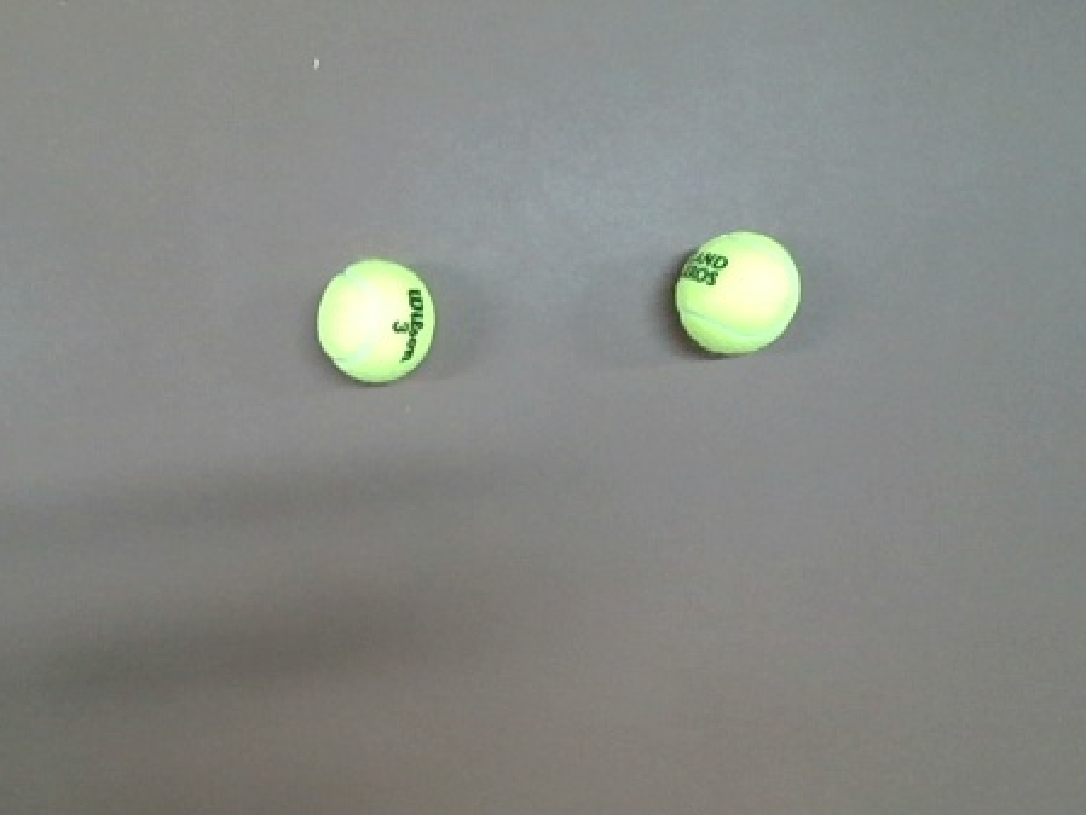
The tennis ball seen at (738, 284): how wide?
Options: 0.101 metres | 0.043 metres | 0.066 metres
0.066 metres
